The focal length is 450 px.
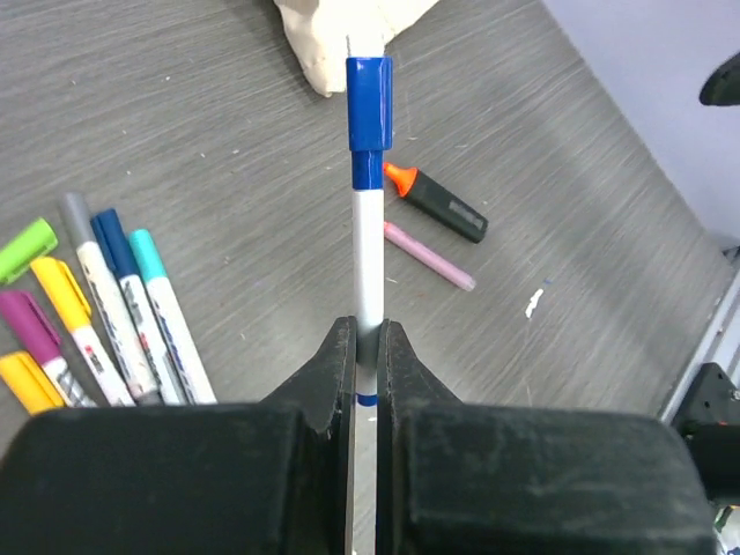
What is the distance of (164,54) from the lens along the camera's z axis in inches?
11.76

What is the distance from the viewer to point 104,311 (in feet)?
0.775

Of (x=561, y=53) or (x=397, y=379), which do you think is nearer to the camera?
(x=397, y=379)

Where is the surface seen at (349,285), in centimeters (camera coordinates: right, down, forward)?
(-1.4, 0.4, 30.8)

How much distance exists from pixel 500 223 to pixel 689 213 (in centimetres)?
28.7

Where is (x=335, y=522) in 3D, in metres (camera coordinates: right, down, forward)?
(-0.005, 0.038, 0.070)

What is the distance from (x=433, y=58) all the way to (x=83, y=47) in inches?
10.66

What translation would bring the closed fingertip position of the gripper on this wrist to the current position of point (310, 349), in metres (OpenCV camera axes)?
(-0.035, 0.027, 0.135)

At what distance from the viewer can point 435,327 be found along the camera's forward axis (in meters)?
0.327

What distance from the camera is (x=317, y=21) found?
0.297 metres

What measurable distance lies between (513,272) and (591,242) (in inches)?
4.20

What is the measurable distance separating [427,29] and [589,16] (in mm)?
246

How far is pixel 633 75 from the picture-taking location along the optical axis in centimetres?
52.8

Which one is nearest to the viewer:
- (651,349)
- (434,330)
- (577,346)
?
(434,330)

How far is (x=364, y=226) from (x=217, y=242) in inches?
6.89

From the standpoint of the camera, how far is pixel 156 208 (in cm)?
26.9

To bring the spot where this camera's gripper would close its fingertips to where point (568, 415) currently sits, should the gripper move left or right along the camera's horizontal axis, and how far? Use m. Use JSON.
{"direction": "right", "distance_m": 0.017}

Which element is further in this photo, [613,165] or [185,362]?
[613,165]

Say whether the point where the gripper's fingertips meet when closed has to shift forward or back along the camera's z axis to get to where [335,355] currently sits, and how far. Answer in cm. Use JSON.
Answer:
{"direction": "back", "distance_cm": 4.0}

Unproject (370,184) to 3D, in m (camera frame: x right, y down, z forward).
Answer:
(0.000, -0.027, 0.127)

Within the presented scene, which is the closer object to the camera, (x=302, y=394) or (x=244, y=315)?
(x=302, y=394)

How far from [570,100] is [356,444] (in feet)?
1.353

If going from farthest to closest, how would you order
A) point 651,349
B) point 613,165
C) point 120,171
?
1. point 613,165
2. point 651,349
3. point 120,171

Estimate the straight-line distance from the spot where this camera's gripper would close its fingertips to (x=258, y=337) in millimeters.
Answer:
141

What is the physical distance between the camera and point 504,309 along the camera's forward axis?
358mm

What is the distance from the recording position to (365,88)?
118 millimetres

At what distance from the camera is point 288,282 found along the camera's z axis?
0.953 feet
